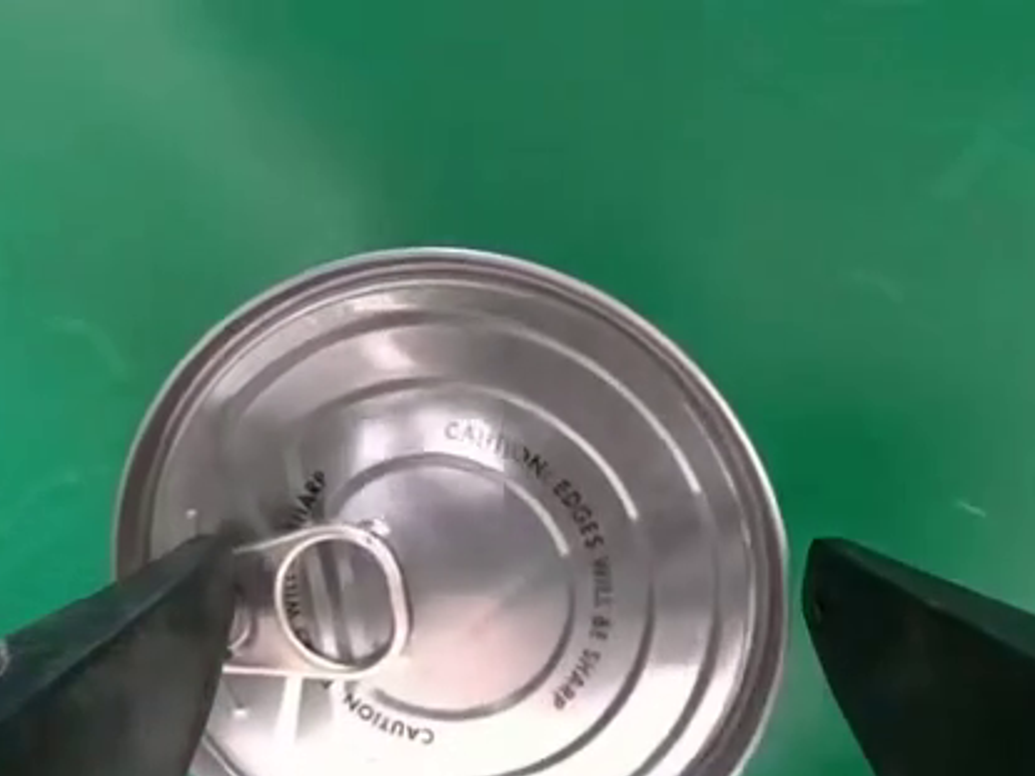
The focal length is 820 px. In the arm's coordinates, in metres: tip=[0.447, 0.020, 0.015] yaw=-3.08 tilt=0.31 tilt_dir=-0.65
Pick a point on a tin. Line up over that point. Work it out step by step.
Tin: pixel (452, 572)
Where the gripper would land: (543, 573)
Gap right in the picture ≈ -0.013 m
Gap up in the picture ≈ 0.000 m
Picture right, in the arm's axes = (cos(yaw), sin(yaw)) = (cos(-3.08), sin(-3.08)) = (-0.998, -0.062)
Picture up, in the arm's axes = (-sin(yaw), cos(yaw)) = (0.062, -0.998)
Move = gap right · picture right + gap up · picture up = -0.013 · (-0.998, -0.062) + 0.000 · (0.062, -0.998) = (0.013, 0.001) m
Target = tip + move = (0.447, 0.020) + (0.013, 0.001) = (0.460, 0.021) m
Length of the move = √(0.013² + 0.001²) = 0.013 m
Lined up before the move (within 0.02 m)? 0.013 < 0.02, so yes
